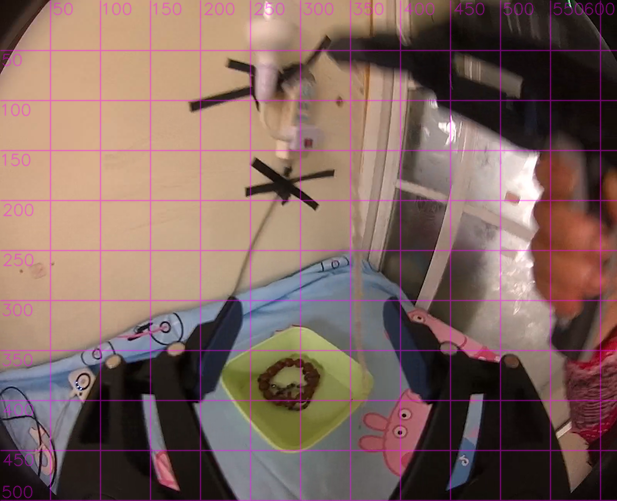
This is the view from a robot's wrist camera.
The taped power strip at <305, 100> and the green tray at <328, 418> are 51 cm apart.
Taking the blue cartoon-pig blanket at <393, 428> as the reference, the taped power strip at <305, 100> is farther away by 12 cm.
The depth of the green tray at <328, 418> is 27 cm.
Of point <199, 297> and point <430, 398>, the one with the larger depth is point <199, 297>.
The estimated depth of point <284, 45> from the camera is 25 cm.
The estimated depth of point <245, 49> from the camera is 29 cm.
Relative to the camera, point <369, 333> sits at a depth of 43 cm.
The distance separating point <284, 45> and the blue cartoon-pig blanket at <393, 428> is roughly 57 cm.
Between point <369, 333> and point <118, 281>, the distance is 47 cm.
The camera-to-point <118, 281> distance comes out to 30 cm.
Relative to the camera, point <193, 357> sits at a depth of 7 cm.
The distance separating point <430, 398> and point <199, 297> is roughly 45 cm.
